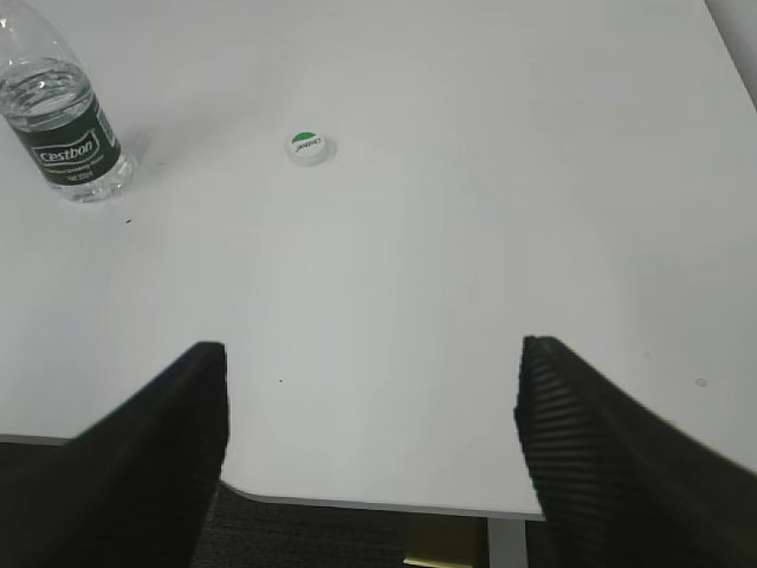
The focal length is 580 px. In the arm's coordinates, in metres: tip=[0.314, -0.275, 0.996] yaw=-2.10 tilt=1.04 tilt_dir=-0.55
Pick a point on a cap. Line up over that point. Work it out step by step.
Cap: pixel (309, 147)
Spot straight below the gripper: (353, 561)
Gap right in the picture ≈ -0.040 m
Gap up in the picture ≈ 0.306 m
Picture right, in the arm's axes = (cos(yaw), sin(yaw)) = (cos(-2.10), sin(-2.10)) = (-0.505, -0.863)
Picture up, in the arm's axes = (-sin(yaw), cos(yaw)) = (0.863, -0.505)
Move = gap right * picture right + gap up * picture up = -0.040 * (-0.505, -0.863) + 0.306 * (0.863, -0.505) = (0.284, -0.120) m
Target = tip + move = (0.314, -0.275) + (0.284, -0.120) = (0.598, -0.395) m
Length of the move = sqrt(0.284^2 + (-0.120)^2) = 0.308 m
Lined up already (within 0.02 m)? 0.308 >= 0.02, so no
